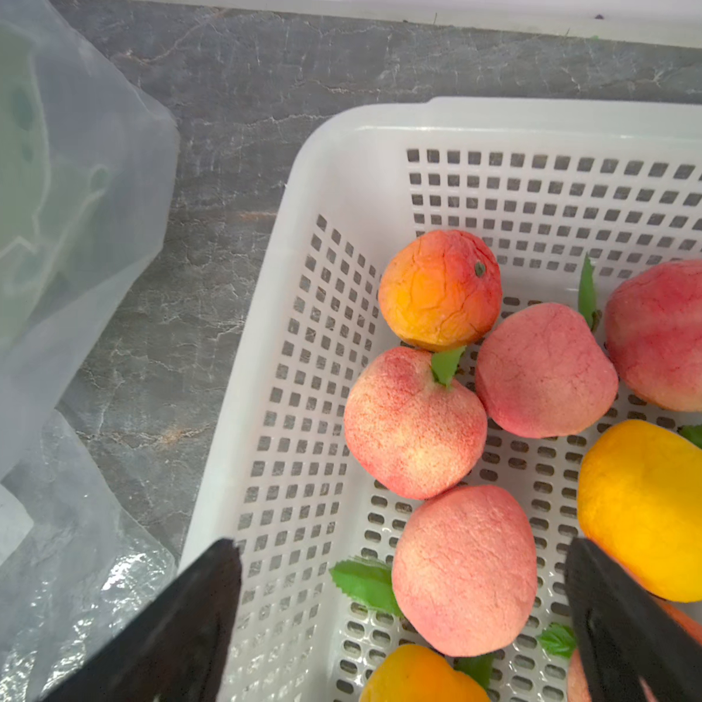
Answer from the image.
If this image were displayed mirrored, would the pink peach at (463, 571) show up on the right or left half?
Answer:
Left.
If you stood in front of the camera looking at it, would the pink peach at (463, 571) be on your left?
Answer:
Yes.
With pixel x increasing to the right, is the white basket at (503, 122)'s x-coordinate minus the image centre's x positive or negative?
Answer:
Positive.
